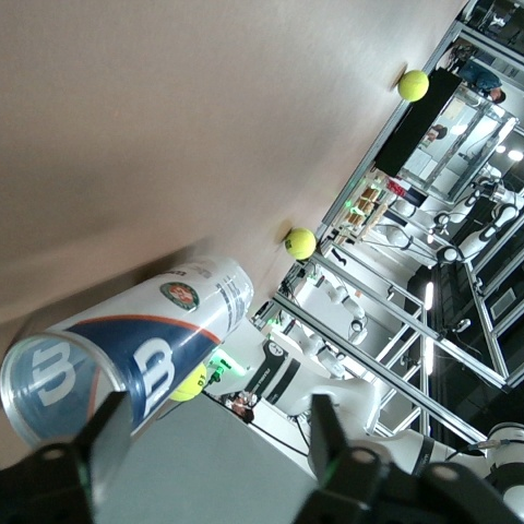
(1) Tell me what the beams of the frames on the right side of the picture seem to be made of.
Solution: The beams seem to be made of silvery metal.
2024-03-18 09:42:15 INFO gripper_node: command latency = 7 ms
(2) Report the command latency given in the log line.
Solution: The command latency is 7 ms.
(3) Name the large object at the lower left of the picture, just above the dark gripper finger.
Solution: A white and blue can
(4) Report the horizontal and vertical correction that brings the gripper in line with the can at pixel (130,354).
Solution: The move is 47 mm to the left and 16 mm up.
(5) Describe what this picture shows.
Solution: A tilted view from a gripper shows a large can and several yellow-green balls on a table, with white robot arms, metal frames and people in a lab behind them.
